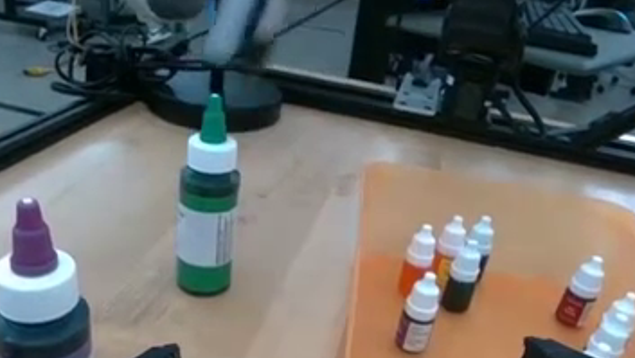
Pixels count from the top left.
Question: If the image were flipped left-to-right, on which side of the purple bottle near (38, 319) would the green bottle near (209, 177) be, left or right?
Answer: Left

Question: Would moving the purple bottle near (38, 319) leftward in the camera view bring it horizontally closer to the green bottle near (209, 177)?
Answer: No

Question: If this were one lens of a stereo pair, which would show the smaller disparity between left and right images: the green bottle near (209, 177) or the purple bottle near (38, 319)?
Answer: The green bottle

Question: If you cropped rows off the top of the photo one at a time, which of the green bottle near (209, 177) or the purple bottle near (38, 319) would disappear first?
Answer: The green bottle

